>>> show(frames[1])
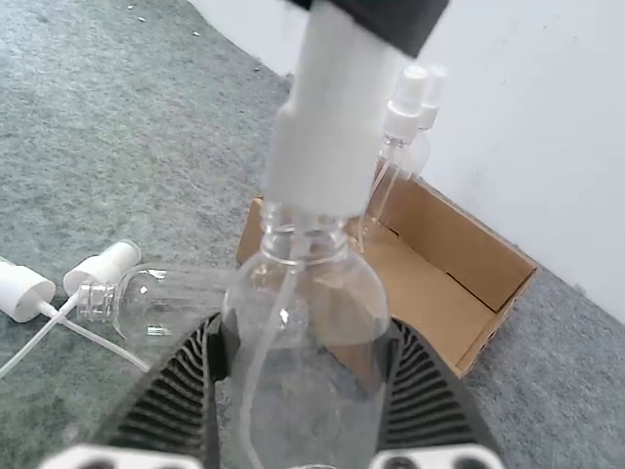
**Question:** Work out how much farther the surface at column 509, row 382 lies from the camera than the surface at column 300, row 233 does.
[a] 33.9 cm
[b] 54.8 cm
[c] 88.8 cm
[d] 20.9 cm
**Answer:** d

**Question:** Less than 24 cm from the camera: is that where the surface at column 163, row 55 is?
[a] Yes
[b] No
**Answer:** b

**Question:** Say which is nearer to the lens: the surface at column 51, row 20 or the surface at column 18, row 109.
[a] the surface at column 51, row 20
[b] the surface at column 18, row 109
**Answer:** b

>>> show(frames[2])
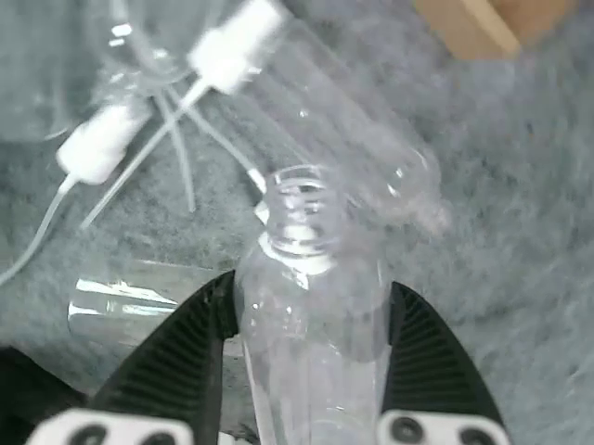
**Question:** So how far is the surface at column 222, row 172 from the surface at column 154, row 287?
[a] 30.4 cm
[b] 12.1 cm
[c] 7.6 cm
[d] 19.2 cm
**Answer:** c

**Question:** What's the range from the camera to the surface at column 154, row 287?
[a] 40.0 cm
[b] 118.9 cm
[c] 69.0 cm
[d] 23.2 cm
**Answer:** d

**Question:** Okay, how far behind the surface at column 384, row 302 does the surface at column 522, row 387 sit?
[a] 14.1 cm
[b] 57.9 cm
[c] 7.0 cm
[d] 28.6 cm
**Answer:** a

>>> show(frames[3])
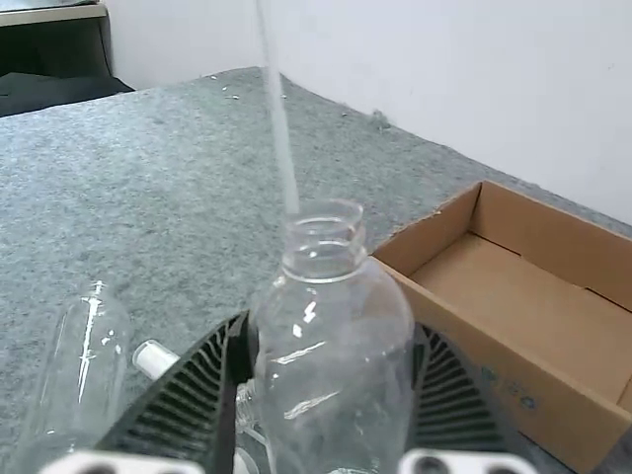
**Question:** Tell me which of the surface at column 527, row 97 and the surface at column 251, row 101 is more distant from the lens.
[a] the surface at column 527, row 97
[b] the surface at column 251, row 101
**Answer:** b

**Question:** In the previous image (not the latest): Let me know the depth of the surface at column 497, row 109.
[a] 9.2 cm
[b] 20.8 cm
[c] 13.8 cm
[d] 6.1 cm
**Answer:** b

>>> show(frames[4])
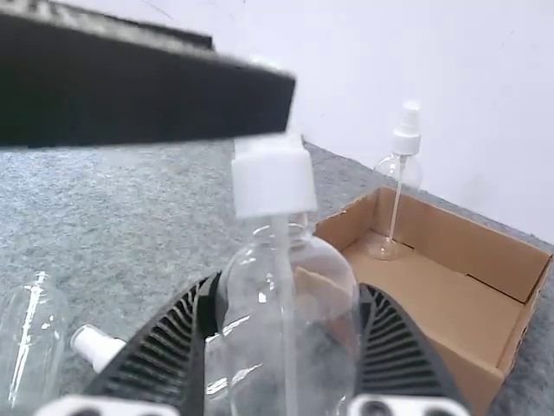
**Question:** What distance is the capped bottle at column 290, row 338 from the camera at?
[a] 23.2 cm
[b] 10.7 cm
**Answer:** b

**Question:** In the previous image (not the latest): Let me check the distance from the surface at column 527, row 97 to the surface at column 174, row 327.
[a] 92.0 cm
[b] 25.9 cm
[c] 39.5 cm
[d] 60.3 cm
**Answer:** c

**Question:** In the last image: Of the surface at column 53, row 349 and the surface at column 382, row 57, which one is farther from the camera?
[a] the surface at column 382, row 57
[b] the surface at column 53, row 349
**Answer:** a

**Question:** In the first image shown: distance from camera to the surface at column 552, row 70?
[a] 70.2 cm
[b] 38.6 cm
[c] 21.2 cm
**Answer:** b

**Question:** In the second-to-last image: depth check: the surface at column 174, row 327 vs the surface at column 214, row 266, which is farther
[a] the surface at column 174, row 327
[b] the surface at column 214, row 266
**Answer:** b

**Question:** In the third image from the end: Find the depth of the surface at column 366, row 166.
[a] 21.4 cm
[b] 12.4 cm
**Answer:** a

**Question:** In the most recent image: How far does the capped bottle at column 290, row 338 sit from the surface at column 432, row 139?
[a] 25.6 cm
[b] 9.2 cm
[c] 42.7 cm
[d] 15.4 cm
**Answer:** c

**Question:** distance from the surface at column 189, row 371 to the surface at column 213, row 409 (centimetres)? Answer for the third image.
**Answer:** 1.4 cm

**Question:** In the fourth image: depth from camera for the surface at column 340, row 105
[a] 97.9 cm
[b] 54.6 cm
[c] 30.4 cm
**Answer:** b

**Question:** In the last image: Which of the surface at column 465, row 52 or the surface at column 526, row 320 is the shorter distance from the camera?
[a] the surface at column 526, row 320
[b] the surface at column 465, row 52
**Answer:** a

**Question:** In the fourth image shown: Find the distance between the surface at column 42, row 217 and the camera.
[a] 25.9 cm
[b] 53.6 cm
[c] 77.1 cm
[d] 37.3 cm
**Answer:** d

